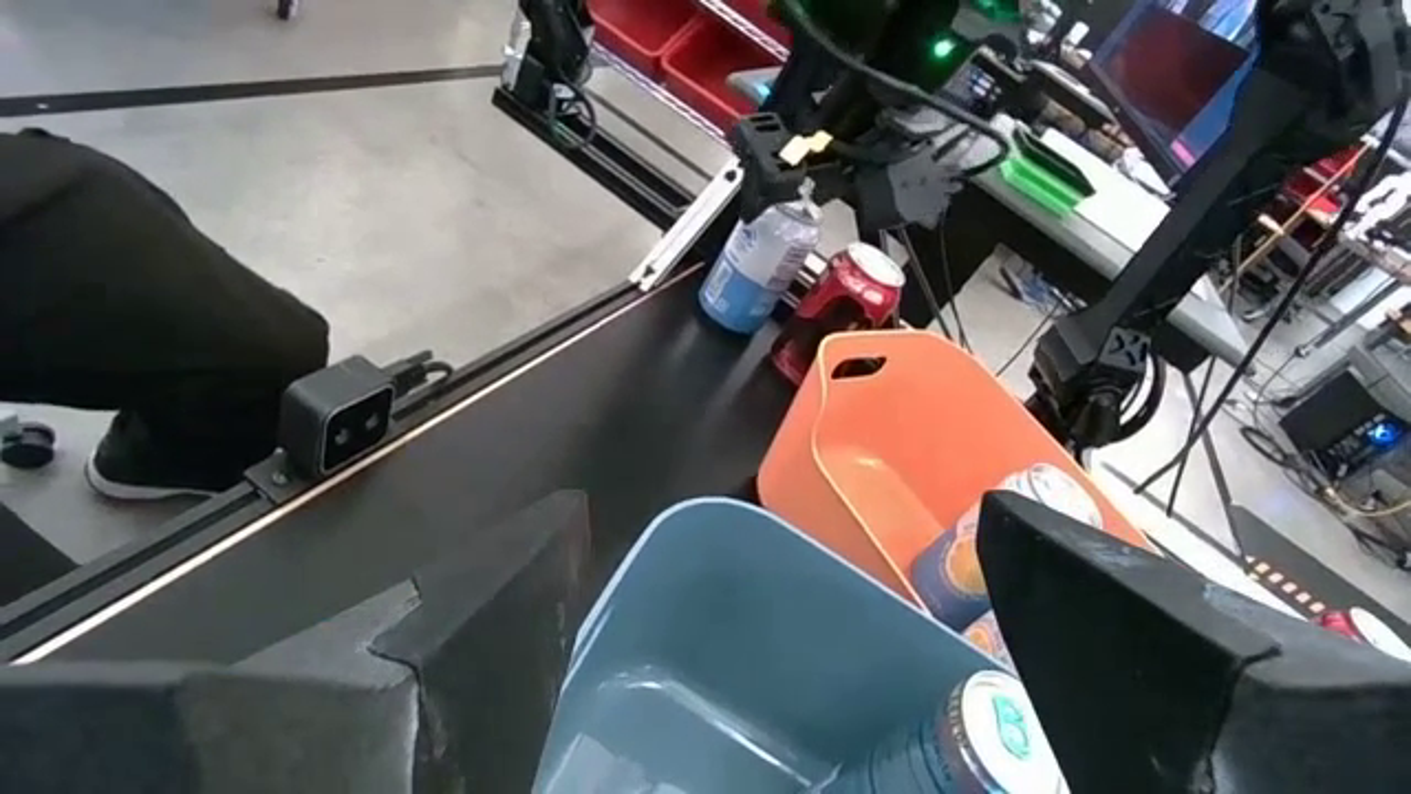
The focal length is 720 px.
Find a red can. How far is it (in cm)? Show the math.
Position in the image: (849, 301)
Edge pixels: (797, 381), (884, 254)
Size in the image = √((884 - 797)² + (381 - 254)²) = 154 px
Real size ≈ 12.7 cm
Distance from the camera = focal length × real size / size in the image = 720 × 12.7 / 154 = 59.4 cm
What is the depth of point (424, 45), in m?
2.646
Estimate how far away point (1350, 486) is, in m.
3.615
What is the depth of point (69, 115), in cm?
157.3
